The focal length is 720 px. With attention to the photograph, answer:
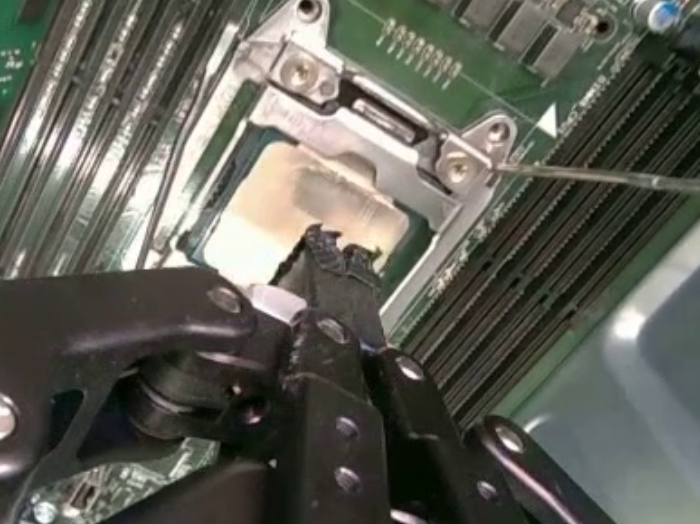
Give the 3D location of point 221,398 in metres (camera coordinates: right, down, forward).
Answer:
(-0.020, 0.021, 0.108)

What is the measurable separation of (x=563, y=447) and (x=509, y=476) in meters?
0.104

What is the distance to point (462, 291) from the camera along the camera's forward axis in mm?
206

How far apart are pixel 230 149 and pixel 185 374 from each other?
8.8 centimetres

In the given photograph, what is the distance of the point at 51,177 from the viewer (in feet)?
0.581

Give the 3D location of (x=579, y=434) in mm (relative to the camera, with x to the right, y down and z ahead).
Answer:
(64, 49, 204)

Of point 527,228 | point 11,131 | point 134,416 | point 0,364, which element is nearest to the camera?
point 0,364

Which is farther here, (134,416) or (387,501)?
(134,416)

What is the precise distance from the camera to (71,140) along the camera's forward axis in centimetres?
17.4

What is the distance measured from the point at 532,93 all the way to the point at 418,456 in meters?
0.113

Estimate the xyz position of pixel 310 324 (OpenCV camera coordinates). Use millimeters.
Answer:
(-7, 11, 121)

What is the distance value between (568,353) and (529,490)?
0.117 metres

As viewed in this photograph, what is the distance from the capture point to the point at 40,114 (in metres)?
0.169

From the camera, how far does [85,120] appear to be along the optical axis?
0.564ft

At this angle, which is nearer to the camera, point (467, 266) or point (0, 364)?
point (0, 364)

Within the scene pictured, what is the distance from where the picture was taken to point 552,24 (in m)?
0.174

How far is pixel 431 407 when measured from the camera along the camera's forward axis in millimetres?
118

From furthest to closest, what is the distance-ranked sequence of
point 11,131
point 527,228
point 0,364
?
1. point 527,228
2. point 11,131
3. point 0,364

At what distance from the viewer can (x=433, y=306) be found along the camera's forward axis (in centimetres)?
20.7

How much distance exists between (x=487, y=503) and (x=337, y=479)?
0.023 m

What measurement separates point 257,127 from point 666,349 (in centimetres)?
12.2

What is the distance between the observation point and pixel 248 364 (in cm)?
10.8

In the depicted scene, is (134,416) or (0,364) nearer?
(0,364)
